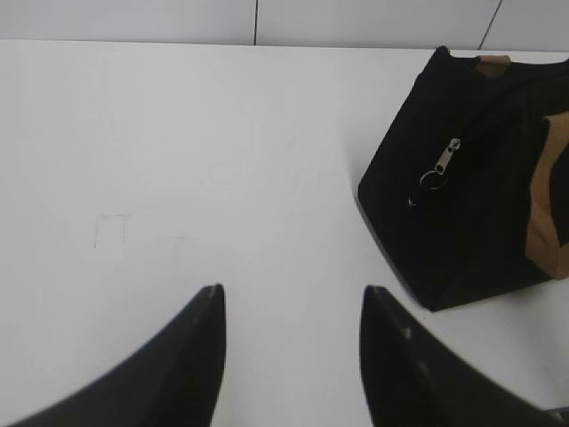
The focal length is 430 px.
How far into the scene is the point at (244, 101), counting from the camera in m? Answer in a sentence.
The depth is 0.563m.
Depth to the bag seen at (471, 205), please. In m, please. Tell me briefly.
0.313m.
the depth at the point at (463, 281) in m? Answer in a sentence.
It's roughly 0.346m from the lens.
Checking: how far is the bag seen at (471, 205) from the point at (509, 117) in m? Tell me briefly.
About 0.066m.
